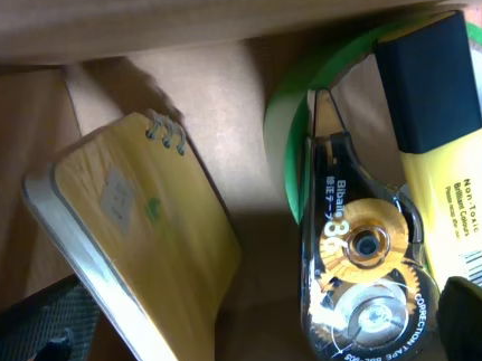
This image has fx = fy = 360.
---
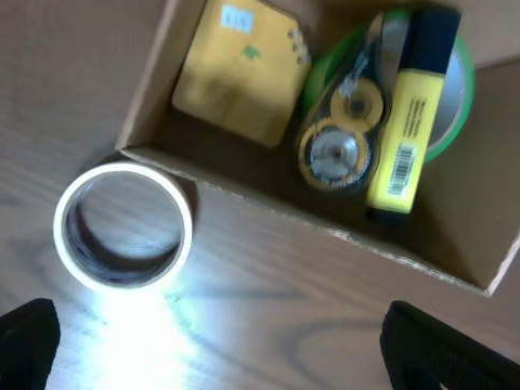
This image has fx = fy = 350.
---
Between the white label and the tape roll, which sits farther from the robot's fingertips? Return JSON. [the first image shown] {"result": "tape roll"}
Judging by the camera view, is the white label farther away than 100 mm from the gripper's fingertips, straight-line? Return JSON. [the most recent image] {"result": true}
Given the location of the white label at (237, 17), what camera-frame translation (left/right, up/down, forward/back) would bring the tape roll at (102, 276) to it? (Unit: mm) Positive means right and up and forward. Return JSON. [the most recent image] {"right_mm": 93, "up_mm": 171, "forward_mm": -16}
